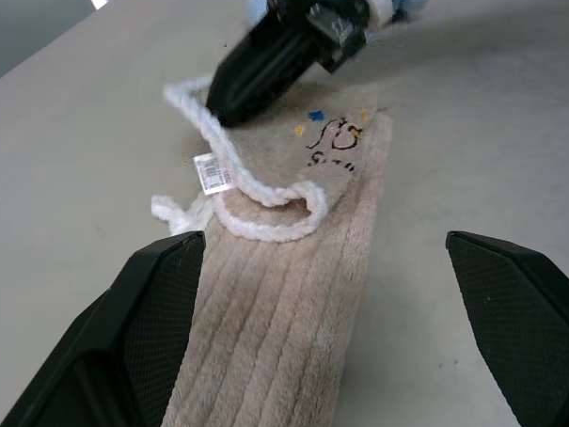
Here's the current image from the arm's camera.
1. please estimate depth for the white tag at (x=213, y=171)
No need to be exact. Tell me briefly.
23 cm, roughly.
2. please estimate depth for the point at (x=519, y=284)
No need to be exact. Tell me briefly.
7 cm, roughly.
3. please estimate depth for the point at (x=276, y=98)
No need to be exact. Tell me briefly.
23 cm, roughly.
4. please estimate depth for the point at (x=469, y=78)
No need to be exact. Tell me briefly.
28 cm, roughly.
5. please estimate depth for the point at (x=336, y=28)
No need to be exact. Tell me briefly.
20 cm, roughly.
